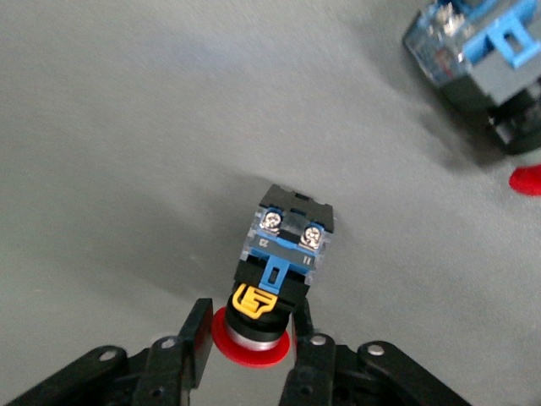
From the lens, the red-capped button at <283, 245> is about 12.4 cm away.
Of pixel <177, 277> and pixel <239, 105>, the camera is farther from pixel <177, 277>.
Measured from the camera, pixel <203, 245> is 17.1 cm away.
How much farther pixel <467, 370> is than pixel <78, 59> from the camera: 2.5 cm.
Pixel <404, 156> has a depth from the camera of 14.5 cm.
